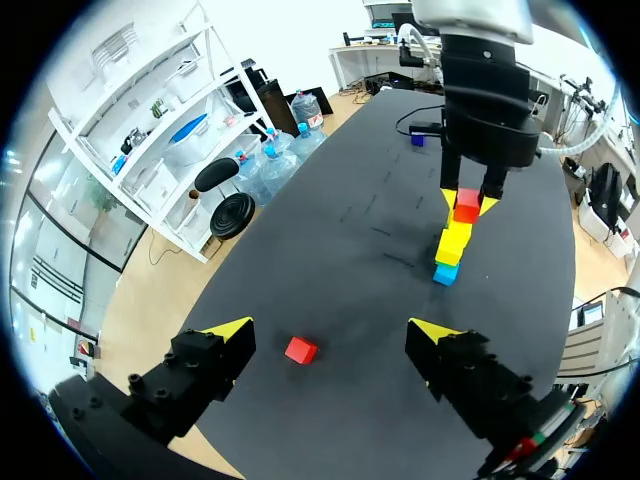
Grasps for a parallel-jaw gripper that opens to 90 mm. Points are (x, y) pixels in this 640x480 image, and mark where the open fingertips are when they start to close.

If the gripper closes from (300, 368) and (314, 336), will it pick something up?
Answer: Yes

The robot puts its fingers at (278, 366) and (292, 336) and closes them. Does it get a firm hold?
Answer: No

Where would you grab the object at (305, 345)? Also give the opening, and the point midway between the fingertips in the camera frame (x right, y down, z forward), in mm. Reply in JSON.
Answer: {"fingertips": [[292, 335], [318, 365]], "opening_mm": 61, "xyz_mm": [-36, 154, 278]}

